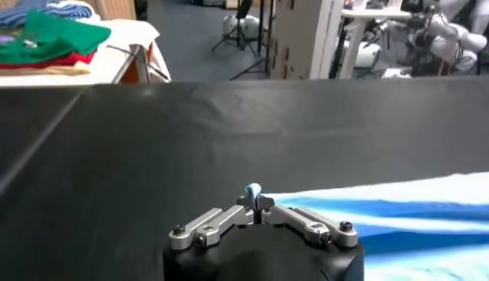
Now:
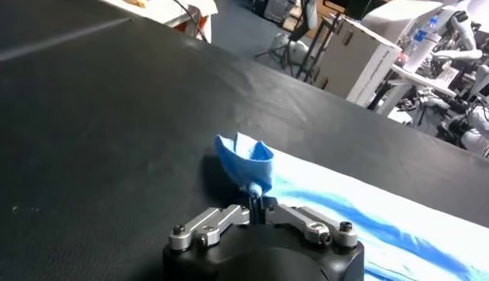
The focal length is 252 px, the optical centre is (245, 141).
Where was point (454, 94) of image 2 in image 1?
[408, 14]
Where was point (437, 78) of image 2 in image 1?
[388, 5]
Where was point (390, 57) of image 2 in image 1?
[337, 6]
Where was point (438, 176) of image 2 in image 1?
[416, 119]
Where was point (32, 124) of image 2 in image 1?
[44, 257]
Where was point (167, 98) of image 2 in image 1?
[149, 166]
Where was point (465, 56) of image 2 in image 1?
out of view
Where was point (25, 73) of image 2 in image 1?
[15, 208]
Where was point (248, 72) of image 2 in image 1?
[212, 97]
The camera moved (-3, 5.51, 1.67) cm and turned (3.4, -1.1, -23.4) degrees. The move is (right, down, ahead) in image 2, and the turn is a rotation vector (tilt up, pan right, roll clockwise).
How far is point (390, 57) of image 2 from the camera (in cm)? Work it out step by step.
Match in image 1: (337, 6)
Lens distortion: small
With the camera's turn undone = (337, 6) rotated by (-3.4, 1.1, 23.4) degrees = (383, 70)
Disparity in y = 70 - 57 = 13 px
Pixels from centre = 70 - 141 = -71 px
Depth = (focal length · move down - pixels from centre · move ahead) / disparity = (252 · 5.51 - (-71) · 1.67) / 13 = (1388.52 - (-118.57)) / 13 = 1507.09 / 13 = 115.9 cm
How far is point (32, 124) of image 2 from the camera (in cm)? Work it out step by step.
Match in image 1: (44, 257)
Lens distortion: small
With the camera's turn undone = (44, 257) rotated by (-3.4, 1.1, 23.4) degrees = (16, 183)
Disparity in y = 183 - 124 = 59 px
Pixels from centre = 183 - 141 = 42 px
Depth = (focal length · move down - pixels from centre · move ahead) / disparity = (252 · 5.51 - 42 · 1.67) / 59 = (1388.52 - 70.14) / 59 = 1318.38 / 59 = 22.3 cm
